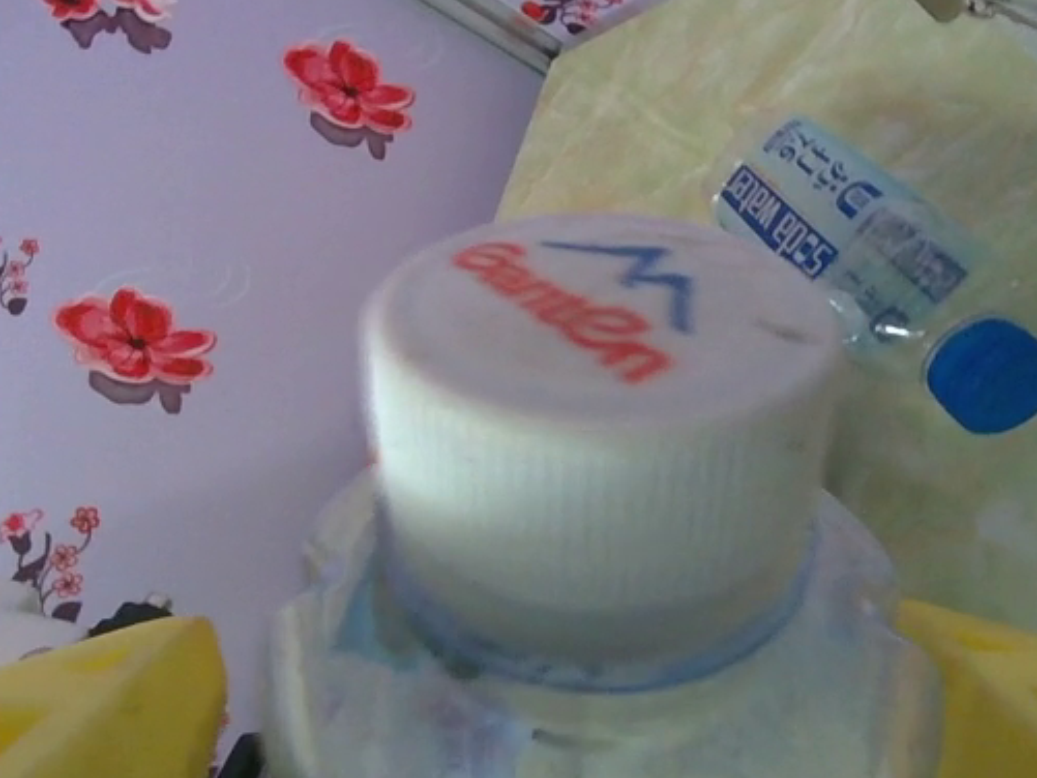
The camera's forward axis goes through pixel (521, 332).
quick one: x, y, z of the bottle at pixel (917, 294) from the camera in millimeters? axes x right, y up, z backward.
(118, 11, -238)
